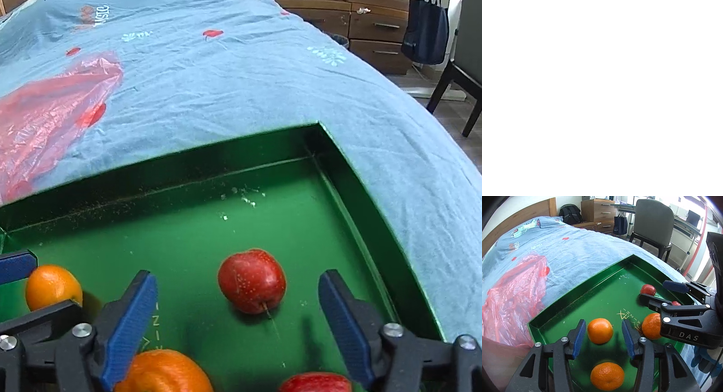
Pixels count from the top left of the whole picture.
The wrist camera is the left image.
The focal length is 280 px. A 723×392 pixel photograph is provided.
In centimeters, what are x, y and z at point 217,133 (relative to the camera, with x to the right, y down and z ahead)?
(-2.1, -5.5, 24.1)

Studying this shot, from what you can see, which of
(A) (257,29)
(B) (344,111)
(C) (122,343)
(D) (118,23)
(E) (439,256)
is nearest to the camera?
(C) (122,343)

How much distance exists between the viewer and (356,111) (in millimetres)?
255

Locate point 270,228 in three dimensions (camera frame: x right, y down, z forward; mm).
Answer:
(18, 21, 176)

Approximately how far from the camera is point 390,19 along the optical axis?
3.647 ft

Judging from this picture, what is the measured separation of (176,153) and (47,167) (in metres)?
0.15

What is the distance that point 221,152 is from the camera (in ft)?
0.64

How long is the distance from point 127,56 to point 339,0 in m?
1.20

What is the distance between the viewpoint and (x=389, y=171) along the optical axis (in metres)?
0.20

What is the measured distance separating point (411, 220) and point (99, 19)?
1.04 metres

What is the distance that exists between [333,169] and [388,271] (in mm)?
79

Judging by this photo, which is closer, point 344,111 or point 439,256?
point 439,256

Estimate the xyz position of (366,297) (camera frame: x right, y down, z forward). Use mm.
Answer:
(71, 57, 139)

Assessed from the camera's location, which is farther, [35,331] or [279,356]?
[279,356]

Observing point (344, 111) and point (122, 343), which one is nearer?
point (122, 343)

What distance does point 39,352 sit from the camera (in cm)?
6.1

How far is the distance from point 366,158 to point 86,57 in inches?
21.94

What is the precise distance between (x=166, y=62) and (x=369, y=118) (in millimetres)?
300

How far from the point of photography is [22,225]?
0.626 feet

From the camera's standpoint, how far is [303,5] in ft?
3.56

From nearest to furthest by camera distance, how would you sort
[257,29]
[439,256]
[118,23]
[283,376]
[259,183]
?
[283,376]
[439,256]
[259,183]
[257,29]
[118,23]

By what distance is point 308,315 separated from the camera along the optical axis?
13.8cm

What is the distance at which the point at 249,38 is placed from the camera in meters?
0.44
